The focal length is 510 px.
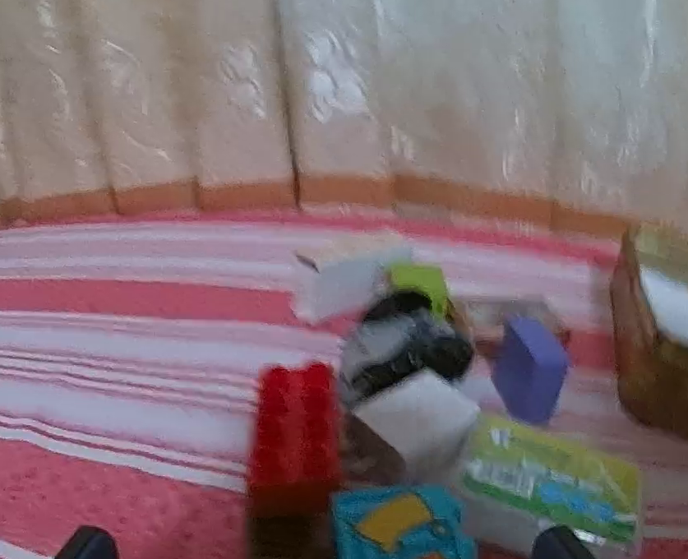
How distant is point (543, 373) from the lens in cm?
21.3

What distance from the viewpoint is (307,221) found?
1.524ft

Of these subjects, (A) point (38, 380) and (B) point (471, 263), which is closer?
(A) point (38, 380)

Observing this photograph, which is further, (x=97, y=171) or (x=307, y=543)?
(x=97, y=171)

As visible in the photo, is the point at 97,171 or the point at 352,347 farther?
the point at 97,171

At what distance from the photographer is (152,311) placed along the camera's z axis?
31.4 centimetres

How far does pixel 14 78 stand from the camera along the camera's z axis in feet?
1.362

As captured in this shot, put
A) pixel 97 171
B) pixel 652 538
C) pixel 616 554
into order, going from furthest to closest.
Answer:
pixel 97 171, pixel 652 538, pixel 616 554

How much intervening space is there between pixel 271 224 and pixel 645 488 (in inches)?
14.55

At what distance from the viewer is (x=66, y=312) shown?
0.313 m

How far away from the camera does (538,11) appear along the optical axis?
1.203 feet

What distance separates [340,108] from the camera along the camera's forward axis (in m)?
0.427

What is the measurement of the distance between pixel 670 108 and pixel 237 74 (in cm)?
40.1

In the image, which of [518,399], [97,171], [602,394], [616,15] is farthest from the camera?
[97,171]

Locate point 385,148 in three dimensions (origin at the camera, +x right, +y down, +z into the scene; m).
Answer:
(0.037, -0.121, 0.450)

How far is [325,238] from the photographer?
16.99 inches

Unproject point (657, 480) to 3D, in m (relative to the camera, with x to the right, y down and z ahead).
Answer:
(0.153, 0.087, 0.193)

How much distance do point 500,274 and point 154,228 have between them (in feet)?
1.024

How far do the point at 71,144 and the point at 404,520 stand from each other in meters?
0.489

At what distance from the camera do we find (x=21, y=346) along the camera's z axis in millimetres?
276

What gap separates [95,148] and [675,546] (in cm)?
55.7

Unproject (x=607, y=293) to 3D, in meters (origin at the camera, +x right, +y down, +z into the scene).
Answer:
(0.215, 0.002, 0.373)

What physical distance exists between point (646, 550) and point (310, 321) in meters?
0.221
